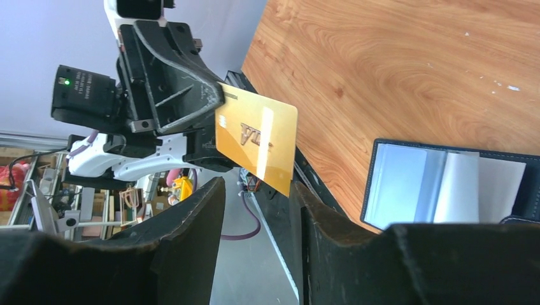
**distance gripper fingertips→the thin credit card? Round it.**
4 centimeters

